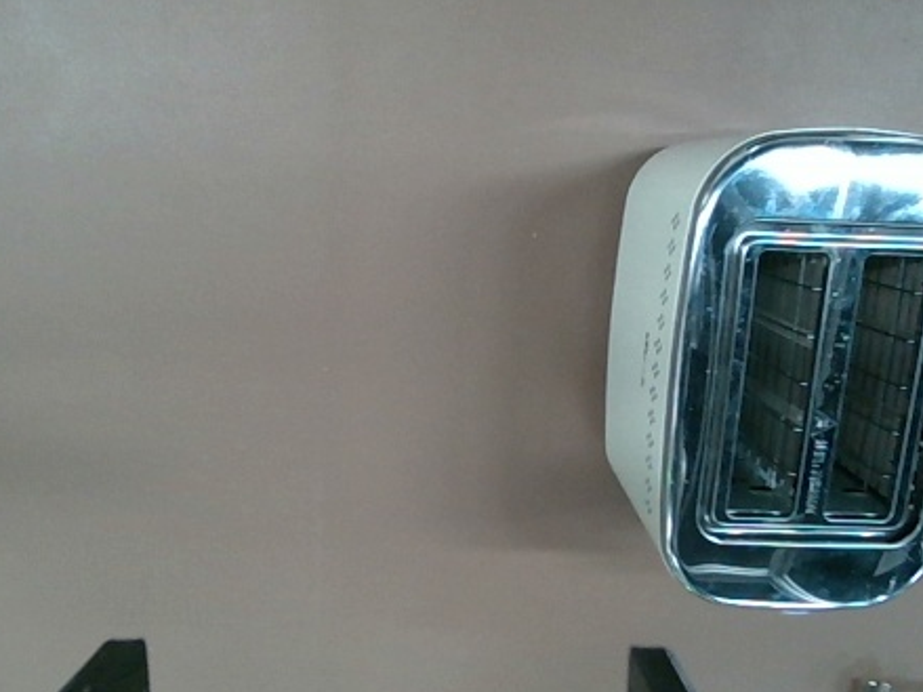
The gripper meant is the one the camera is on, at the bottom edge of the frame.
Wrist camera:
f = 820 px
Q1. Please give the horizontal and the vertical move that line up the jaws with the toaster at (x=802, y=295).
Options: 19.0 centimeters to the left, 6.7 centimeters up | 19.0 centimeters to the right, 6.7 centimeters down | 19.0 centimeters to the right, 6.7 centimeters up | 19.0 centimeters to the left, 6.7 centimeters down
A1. 19.0 centimeters to the right, 6.7 centimeters up

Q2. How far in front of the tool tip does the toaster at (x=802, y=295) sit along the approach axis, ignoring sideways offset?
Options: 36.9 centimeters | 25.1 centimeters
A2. 25.1 centimeters

